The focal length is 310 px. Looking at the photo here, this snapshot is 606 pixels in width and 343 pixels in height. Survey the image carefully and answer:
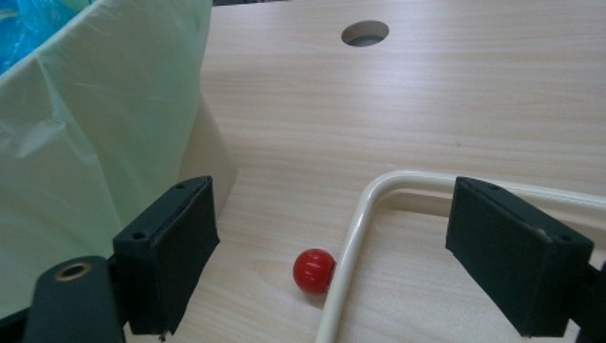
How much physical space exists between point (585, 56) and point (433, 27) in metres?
0.124

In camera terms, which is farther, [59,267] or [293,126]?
[293,126]

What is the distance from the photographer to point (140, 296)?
6.6 centimetres

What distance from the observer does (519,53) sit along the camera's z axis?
263mm

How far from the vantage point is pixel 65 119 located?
11.0cm

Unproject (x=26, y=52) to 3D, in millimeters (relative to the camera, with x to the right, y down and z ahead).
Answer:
(-134, -58, 150)

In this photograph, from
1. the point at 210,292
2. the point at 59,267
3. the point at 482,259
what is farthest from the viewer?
the point at 210,292

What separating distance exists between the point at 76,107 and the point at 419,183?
0.176 metres

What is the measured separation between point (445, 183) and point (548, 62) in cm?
16.0

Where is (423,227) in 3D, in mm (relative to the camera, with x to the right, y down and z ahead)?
(74, 35, 190)

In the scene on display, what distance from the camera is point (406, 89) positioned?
0.265 m

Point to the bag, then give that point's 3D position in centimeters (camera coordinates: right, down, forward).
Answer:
[92,143], at (-8.2, -1.1, 12.1)

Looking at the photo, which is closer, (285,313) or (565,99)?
(285,313)

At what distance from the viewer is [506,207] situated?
0.076 meters

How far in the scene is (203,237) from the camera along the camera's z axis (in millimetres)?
88

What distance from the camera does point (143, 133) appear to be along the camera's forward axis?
0.473 feet

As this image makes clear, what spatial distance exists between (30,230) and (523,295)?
0.148 meters

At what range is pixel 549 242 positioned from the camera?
0.063 meters
